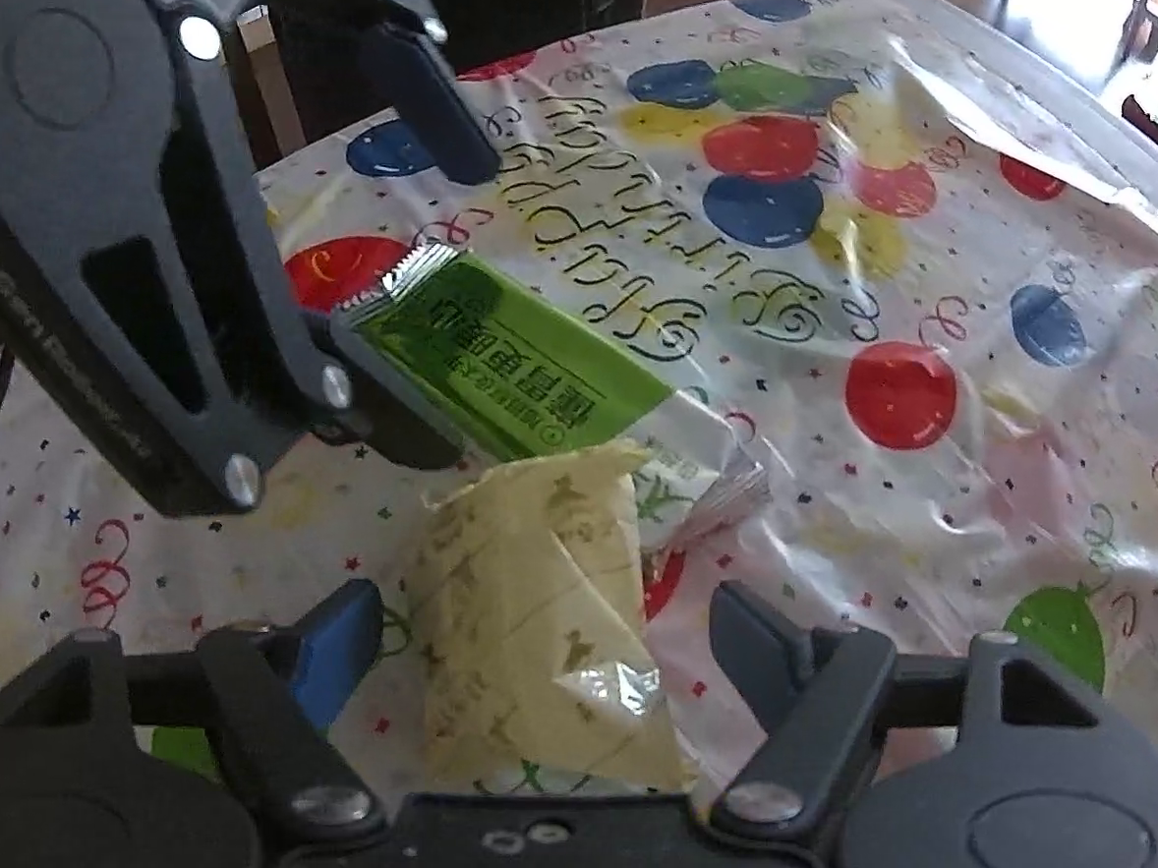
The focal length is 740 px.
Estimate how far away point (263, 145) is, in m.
0.517
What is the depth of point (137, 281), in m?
0.087
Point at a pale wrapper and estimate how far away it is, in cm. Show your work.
Pixel: (525, 580)
Opposite edges: (517, 462), (556, 768)
Size in pixels = √((556 - 517)² + (768 - 462)²) = 308 px
Actual size ≈ 6.3 cm
Depth = focal length · actual size / size in pixels = 740 · 6.3 / 308 = 15.1 cm
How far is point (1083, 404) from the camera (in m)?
0.224
